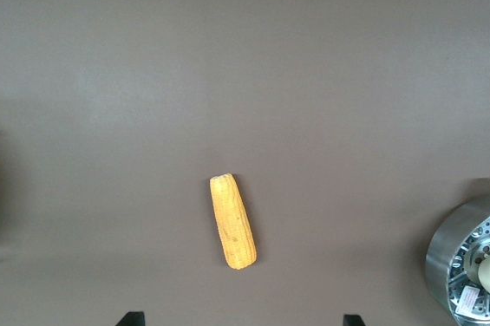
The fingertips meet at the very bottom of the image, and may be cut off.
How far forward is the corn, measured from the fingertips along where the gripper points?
14.1 inches

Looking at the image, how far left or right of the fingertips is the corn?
left by 1.6 inches

